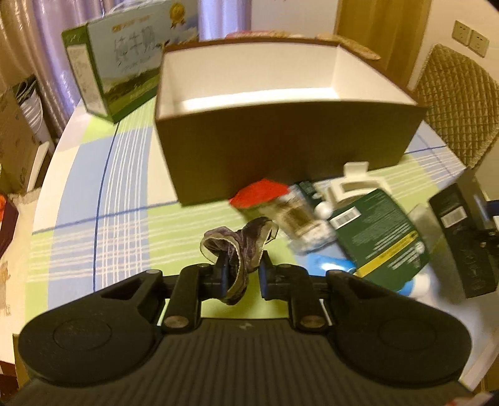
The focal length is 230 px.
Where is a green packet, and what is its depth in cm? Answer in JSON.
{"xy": [377, 237], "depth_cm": 21.2}
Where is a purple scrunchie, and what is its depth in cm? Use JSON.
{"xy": [240, 247], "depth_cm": 13.2}
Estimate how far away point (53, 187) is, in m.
0.28
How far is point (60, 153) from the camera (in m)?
0.32
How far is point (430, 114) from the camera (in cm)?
68.2
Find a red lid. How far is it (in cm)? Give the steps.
Pixel: (259, 194)
Edge pixels: (230, 204), (282, 184)
Size in pixels = √((282 − 230)² + (204 − 184)²) = 56 px
True size ≈ 5.6 cm
Distance = focal length × true size / size in pixels = 230 × 5.6 / 56 = 23.0 cm
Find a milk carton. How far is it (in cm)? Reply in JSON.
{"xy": [125, 66], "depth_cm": 31.9}
